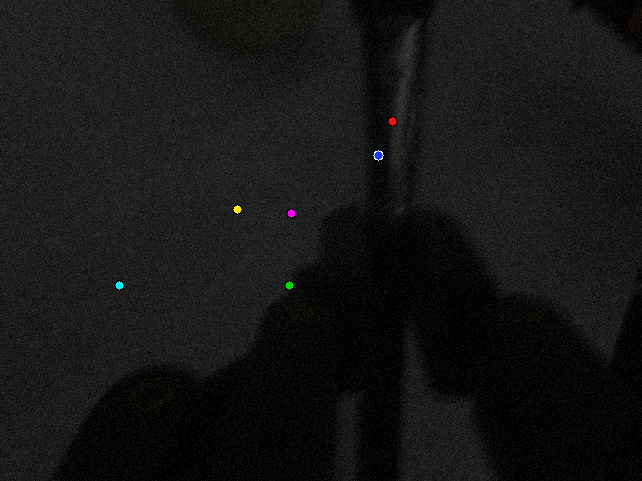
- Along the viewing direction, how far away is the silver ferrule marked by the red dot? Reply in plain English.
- Depth: 0.081 meters.
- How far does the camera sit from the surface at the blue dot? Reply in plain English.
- It's roughly 0.083 meters from the lens.
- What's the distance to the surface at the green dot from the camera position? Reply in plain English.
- It's 0.203 meters away.
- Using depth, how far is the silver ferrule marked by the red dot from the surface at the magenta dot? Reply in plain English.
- Around 0.142 meters, point to point.
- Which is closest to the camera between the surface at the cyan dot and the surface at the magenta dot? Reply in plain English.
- the surface at the cyan dot
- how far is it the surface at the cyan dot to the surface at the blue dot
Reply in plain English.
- Close to 0.136 meters.
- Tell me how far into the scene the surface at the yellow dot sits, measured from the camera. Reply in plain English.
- 0.211 meters, roughly.
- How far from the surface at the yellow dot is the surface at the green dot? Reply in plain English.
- About 0.045 meters.
